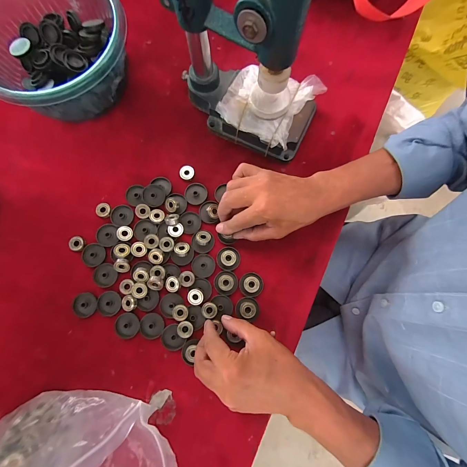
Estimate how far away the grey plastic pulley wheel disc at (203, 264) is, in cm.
34.4
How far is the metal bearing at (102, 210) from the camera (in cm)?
35.8
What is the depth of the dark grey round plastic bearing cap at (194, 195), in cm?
36.3
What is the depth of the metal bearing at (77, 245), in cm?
35.0
